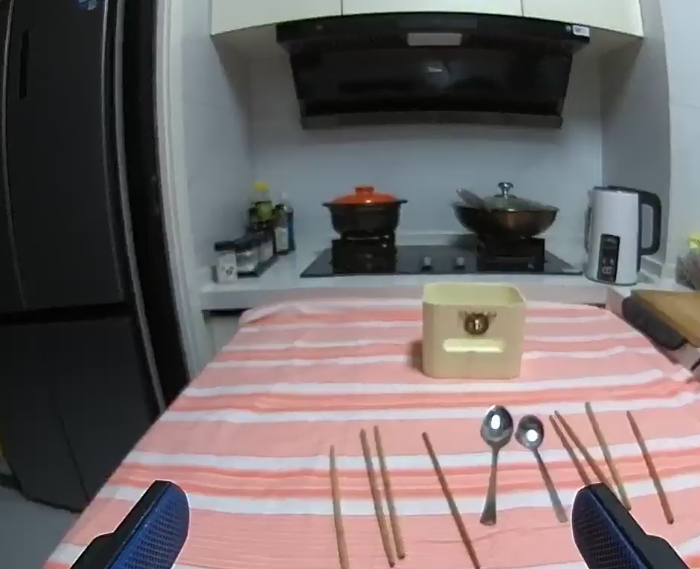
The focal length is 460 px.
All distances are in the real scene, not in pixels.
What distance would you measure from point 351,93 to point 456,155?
42.8 cm

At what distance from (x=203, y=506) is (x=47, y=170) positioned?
108.5 centimetres

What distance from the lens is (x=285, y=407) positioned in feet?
2.115

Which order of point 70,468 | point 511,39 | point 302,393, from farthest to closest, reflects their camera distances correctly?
point 70,468, point 511,39, point 302,393

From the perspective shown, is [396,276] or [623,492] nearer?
[623,492]

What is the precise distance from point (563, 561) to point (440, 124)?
145.6 cm

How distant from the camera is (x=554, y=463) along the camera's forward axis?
46.3 cm

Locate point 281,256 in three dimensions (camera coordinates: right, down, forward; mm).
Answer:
(-232, -99, 1554)

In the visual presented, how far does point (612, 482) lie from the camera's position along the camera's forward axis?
414mm

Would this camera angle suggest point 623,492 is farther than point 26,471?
No

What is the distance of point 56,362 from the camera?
118.2 cm

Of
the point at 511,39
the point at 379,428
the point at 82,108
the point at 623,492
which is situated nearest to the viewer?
the point at 623,492

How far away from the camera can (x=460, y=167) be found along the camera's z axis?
5.092 ft

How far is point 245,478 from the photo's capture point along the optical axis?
0.481 metres

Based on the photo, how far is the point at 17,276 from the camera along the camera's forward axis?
1.144 m

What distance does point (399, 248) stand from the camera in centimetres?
152.4

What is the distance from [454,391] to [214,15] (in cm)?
122.0

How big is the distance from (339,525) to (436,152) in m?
1.383

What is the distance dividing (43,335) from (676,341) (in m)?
1.595

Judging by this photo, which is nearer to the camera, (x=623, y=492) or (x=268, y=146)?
(x=623, y=492)

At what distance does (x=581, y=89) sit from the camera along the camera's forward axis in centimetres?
142.1

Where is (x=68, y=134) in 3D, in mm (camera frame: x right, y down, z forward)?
(-751, -430, 1020)

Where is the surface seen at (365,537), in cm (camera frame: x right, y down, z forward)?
(1.2, 23.3, 38.0)
